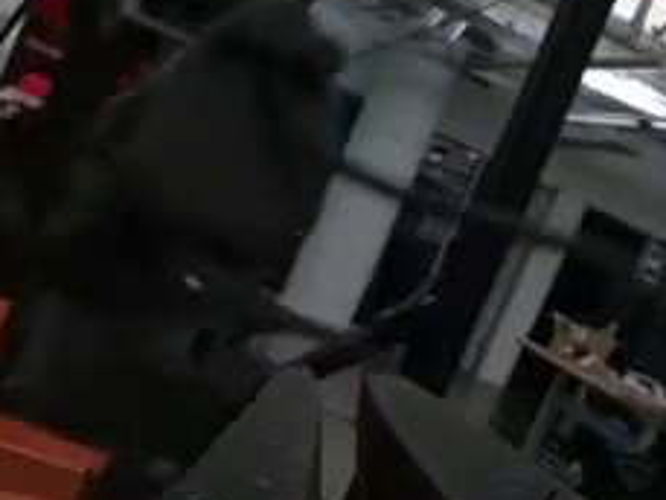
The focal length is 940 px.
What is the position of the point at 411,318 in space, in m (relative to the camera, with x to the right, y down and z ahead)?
(0.064, 0.057, 0.797)

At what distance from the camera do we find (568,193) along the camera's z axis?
533.2cm

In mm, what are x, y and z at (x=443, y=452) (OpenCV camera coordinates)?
(9, 17, 82)

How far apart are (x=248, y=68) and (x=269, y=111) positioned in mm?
15

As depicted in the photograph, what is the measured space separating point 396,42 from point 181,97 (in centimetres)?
510.6

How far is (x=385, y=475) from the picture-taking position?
0.09 meters

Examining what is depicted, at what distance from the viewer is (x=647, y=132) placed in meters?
5.34

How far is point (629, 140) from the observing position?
17.542 feet

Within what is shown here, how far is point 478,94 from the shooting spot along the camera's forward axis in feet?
17.45

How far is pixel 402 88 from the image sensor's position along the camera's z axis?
5.26 meters

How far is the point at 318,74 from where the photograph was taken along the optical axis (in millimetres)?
298

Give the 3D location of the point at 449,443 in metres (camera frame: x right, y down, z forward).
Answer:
(0.010, 0.017, 0.085)

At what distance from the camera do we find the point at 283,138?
0.29 metres

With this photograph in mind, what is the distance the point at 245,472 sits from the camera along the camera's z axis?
0.254ft
